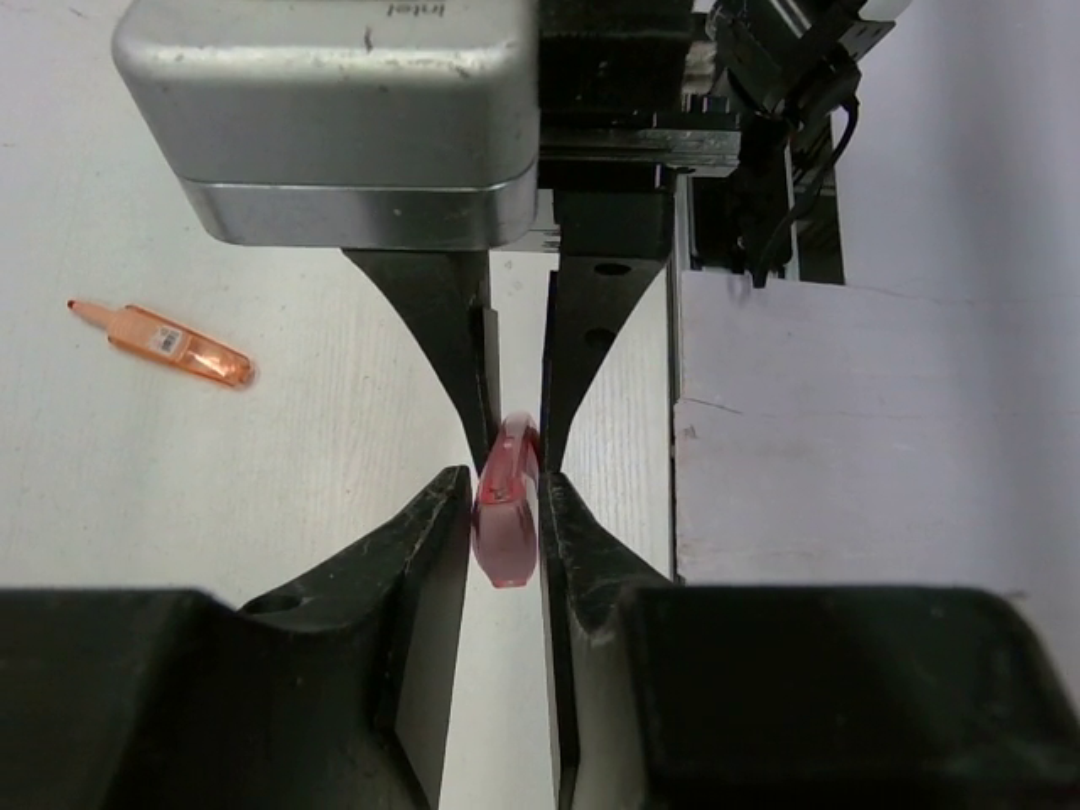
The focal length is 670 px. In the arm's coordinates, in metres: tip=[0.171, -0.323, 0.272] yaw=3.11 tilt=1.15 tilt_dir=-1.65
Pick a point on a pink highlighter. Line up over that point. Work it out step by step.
Pink highlighter: pixel (503, 510)
Going straight down, the gripper lands at: (476, 548)
Gap right in the picture ≈ 0.000 m
Gap up in the picture ≈ -0.005 m (as if seen from straight overhead; perspective puts the point's pixel above the landing spot)
Picture right, in the arm's axes = (cos(yaw), sin(yaw)) = (cos(3.11), sin(3.11)) = (-1.000, 0.032)
Picture up, in the arm's axes = (-sin(yaw), cos(yaw)) = (-0.032, -1.000)
Move = gap right × picture right + gap up × picture up = 0.000 × (-1.000, 0.032) + (-0.005) × (-0.032, -1.000) = (0.000, 0.005) m
New position = tip + move = (0.171, -0.323) + (0.000, 0.005) = (0.171, -0.318) m
Distance to move = √(0.000² + 0.005²) = 0.005 m
Already lined up (within 0.02 m)? 0.005 < 0.02, so yes
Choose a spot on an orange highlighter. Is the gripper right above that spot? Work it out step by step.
Orange highlighter: pixel (137, 329)
Going straight down, the gripper lands at: (476, 548)
Gap right in the picture ≈ -0.204 m
Gap up in the picture ≈ 0.125 m
Picture right, in the arm's axes = (cos(yaw), sin(yaw)) = (cos(3.11), sin(3.11)) = (-1.000, 0.032)
Picture up, in the arm's axes = (-sin(yaw), cos(yaw)) = (-0.032, -1.000)
Move = gap right × picture right + gap up × picture up = -0.204 × (-1.000, 0.032) + 0.125 × (-0.032, -1.000) = (0.200, -0.132) m
New position = tip + move = (0.171, -0.323) + (0.200, -0.132) = (0.371, -0.455) m
Distance to move = √(0.200² + (-0.132)²) = 0.240 m
Lined up (within 0.02 m)? 0.240 ≥ 0.02, so no
